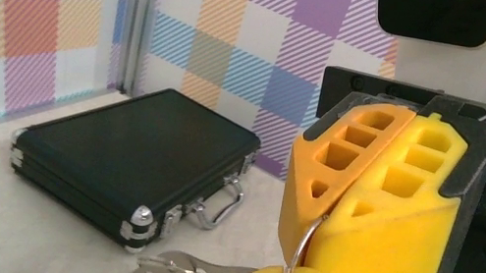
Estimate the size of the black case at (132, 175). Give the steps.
Real size ~ 30.6 cm
Endpoints: (56, 197), (259, 141)
Size in the image = sqrt((259 - 56)**2 + (197 - 141)**2) = 211 px
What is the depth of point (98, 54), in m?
0.736
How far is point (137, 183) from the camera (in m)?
0.450
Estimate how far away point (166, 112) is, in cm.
61.9
